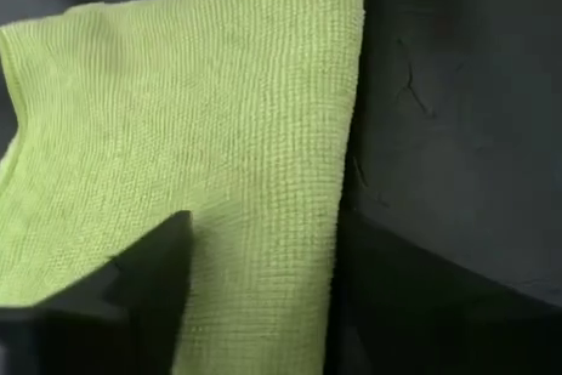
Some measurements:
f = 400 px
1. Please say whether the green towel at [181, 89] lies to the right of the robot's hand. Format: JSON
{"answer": false}
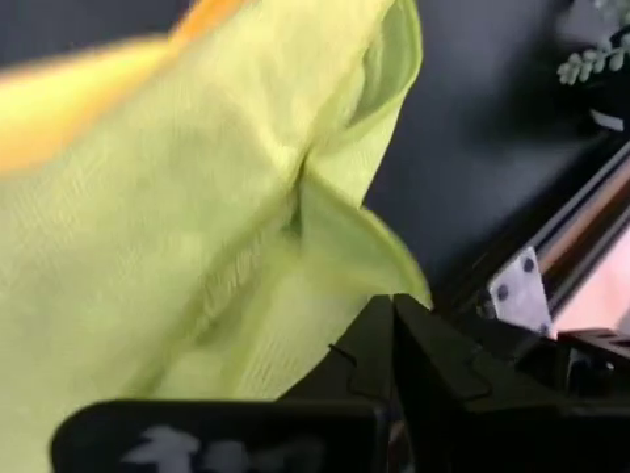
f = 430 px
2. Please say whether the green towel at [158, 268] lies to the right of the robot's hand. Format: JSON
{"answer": false}
